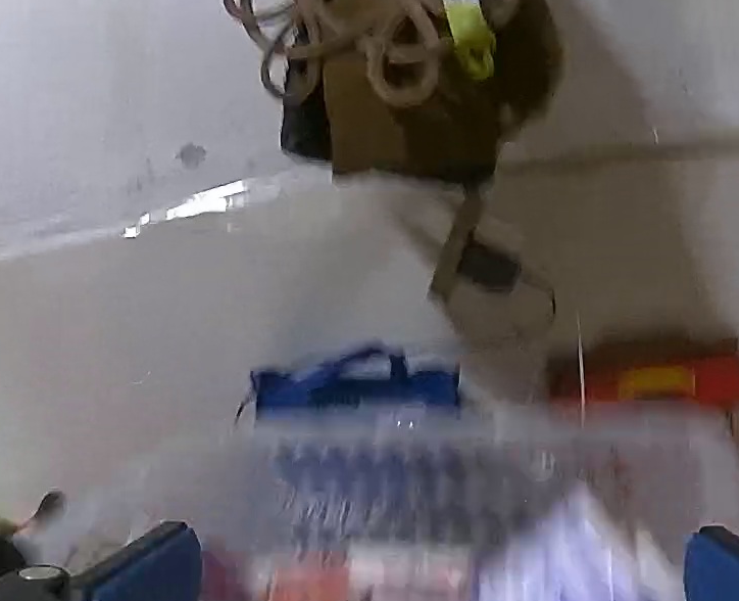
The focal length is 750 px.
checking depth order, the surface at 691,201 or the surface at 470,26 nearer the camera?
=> The surface at 470,26
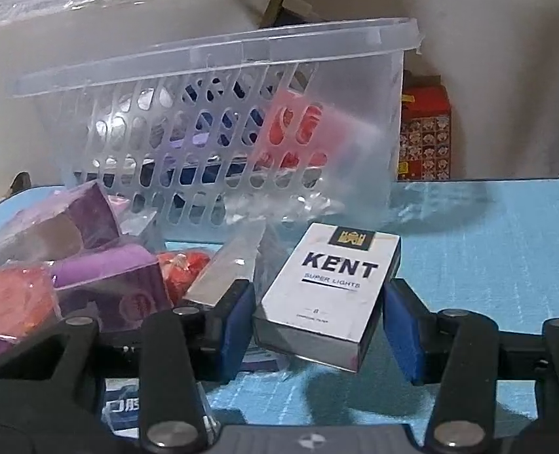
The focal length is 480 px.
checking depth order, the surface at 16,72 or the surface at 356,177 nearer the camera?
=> The surface at 356,177
